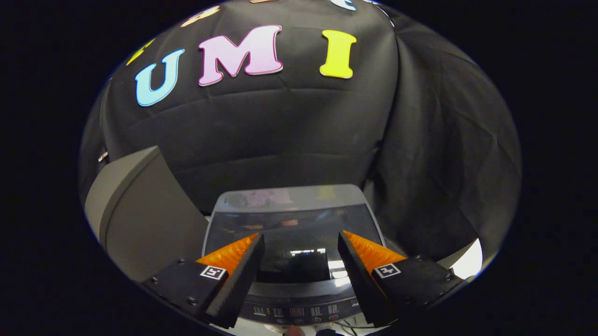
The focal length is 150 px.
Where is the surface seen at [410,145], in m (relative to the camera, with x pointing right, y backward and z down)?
(0.525, -0.595, -0.159)

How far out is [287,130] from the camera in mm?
636

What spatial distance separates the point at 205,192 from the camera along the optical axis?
75.0 centimetres

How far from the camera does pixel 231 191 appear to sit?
785 millimetres

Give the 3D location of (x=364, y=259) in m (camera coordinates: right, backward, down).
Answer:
(0.046, -0.090, 0.072)

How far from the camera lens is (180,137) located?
0.530m

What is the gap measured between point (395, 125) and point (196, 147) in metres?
0.985

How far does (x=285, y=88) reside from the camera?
515 millimetres

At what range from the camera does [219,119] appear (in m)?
0.537

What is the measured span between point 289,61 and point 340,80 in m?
0.230

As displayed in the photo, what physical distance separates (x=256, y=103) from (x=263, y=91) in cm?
6.9

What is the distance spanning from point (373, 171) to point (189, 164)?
104.5 cm

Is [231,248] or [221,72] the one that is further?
[221,72]

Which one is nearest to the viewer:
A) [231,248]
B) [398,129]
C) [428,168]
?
[231,248]

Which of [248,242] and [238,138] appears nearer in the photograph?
[248,242]

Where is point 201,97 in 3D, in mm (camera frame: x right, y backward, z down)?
(-417, -452, -361)

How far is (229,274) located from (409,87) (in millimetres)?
870

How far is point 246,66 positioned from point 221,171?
0.579 m

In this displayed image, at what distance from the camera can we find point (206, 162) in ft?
2.120

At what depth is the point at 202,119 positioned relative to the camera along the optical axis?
1.685 feet

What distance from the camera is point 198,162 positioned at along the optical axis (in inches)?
24.95

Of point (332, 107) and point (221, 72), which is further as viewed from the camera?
point (332, 107)

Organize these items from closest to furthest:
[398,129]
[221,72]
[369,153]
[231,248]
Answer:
[231,248] < [221,72] < [398,129] < [369,153]
